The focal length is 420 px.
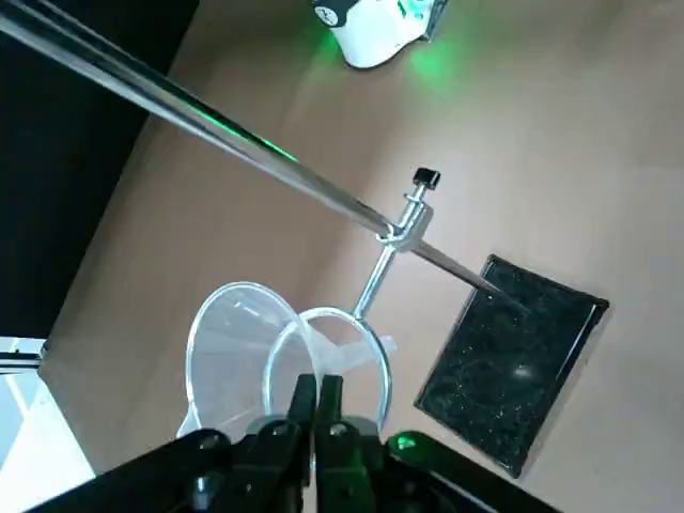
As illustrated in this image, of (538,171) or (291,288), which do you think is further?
(291,288)

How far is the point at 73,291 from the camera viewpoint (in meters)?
1.11

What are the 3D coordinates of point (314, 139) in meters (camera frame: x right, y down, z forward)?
(-0.051, -0.216, 0.726)

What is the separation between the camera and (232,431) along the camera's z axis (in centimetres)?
20.0

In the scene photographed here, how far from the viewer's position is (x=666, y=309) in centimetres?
40.0

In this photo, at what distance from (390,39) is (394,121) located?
12.8 cm

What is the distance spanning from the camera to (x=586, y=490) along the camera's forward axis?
40.4cm

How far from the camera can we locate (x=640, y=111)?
451 mm

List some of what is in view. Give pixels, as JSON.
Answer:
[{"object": "ring", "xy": [325, 352]}, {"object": "clear glass funnel", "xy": [237, 343]}]

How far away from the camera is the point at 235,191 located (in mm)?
817

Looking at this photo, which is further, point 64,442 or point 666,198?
point 64,442

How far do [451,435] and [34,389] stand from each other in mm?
1150

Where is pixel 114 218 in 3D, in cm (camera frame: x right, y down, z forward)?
(-59.7, -11.5, 107.5)

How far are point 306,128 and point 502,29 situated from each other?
0.35 m

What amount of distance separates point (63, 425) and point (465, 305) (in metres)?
1.01

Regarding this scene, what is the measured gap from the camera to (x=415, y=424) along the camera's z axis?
0.51 meters

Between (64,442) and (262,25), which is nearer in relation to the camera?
(262,25)

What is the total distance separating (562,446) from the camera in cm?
42.2
